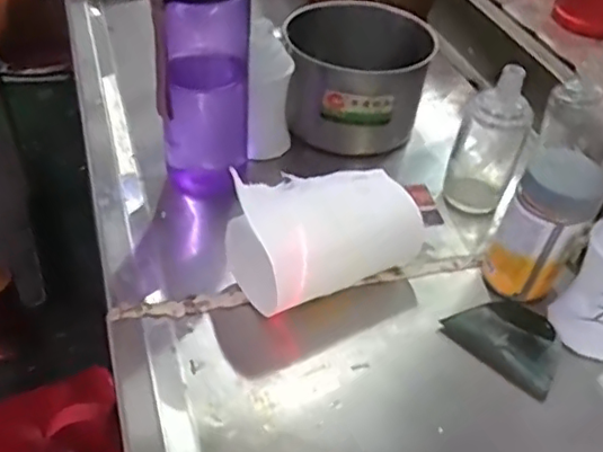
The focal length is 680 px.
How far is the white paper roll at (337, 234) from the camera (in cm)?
50.8
